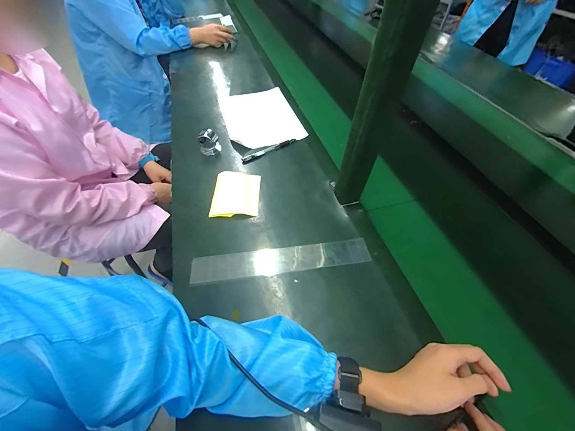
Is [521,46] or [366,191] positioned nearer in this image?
[366,191]

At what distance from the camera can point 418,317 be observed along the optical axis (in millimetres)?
413

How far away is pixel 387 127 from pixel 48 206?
0.727 meters

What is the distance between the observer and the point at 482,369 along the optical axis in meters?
0.318

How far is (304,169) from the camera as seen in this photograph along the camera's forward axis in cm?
60.8

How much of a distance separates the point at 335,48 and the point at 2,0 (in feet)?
5.524

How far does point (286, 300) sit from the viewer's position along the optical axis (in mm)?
413

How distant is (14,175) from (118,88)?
3.282 ft

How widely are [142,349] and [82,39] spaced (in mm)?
1555

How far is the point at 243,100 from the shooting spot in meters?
0.852

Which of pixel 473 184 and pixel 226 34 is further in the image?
pixel 226 34

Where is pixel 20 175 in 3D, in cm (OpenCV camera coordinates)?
(-55.0, -8.2, 51.8)

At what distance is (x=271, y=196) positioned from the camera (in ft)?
1.828

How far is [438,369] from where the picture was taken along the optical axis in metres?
0.295

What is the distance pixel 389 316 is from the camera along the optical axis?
0.401m

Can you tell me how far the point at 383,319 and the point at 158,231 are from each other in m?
0.622

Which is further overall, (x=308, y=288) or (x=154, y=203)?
(x=154, y=203)

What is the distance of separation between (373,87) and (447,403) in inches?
15.82

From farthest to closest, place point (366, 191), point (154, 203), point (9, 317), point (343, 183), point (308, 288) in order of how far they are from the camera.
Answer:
point (154, 203)
point (366, 191)
point (343, 183)
point (308, 288)
point (9, 317)

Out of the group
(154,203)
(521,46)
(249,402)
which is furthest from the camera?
(521,46)

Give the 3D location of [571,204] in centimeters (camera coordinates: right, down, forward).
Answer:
(85.6, -3.3, 76.0)

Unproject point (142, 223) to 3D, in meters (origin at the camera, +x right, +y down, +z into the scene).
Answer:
(-0.413, 0.023, 0.717)

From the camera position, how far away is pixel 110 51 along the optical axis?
1.194 metres
